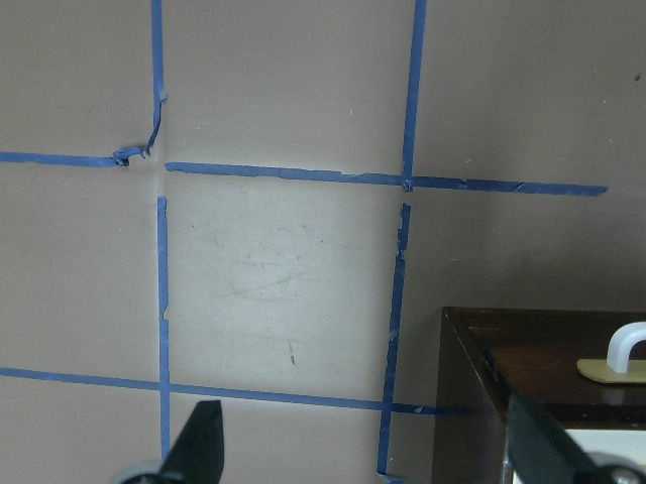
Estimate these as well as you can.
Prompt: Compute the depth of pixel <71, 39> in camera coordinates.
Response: 44.3 cm

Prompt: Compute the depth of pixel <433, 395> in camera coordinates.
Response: 48.9 cm

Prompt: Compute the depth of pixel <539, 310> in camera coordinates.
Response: 46.1 cm

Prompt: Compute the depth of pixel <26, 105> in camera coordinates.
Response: 45.9 cm

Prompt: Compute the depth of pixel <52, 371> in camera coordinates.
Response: 51.7 cm

